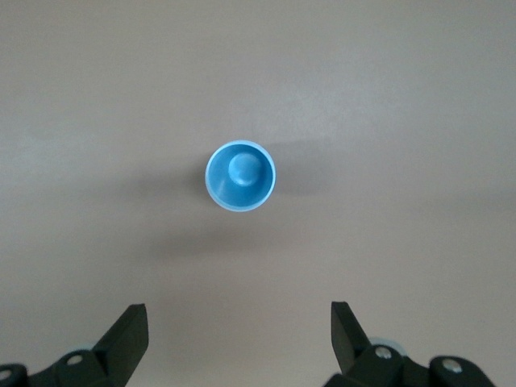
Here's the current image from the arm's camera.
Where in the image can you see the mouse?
mouse not visible

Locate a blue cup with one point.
(239, 176)

